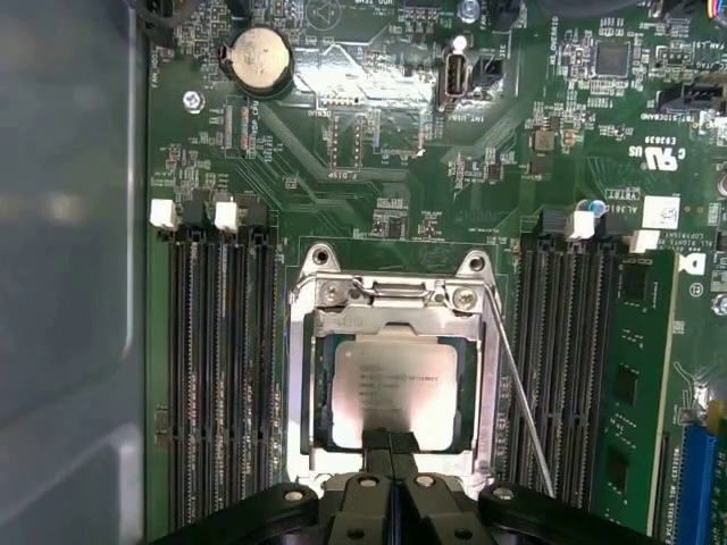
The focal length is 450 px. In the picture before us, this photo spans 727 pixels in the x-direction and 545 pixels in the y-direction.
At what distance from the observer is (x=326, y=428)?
162 millimetres

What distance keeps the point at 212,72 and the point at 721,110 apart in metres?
0.184

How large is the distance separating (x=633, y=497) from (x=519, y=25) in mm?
165

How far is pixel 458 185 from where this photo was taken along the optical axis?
0.532ft

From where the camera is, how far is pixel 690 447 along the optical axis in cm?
16.8

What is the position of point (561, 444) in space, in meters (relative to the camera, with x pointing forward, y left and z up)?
(0.168, -0.075, -0.063)

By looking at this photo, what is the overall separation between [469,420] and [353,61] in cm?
13.6

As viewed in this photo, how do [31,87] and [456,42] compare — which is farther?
[456,42]

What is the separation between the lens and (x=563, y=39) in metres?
0.159

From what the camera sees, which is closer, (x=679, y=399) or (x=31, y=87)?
(x=31, y=87)

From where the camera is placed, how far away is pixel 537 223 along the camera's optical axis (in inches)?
5.90

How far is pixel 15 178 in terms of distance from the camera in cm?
10.3

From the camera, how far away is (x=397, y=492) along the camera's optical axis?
12.0cm

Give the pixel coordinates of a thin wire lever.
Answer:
(521, 393)

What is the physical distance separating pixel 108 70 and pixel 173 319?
0.276 feet

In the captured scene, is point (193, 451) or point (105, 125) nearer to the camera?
point (105, 125)

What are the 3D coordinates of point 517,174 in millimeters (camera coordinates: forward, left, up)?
(162, -56, 38)

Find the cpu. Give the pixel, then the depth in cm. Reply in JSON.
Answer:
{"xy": [391, 377], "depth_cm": 15.9}

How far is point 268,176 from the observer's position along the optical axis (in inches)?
6.34
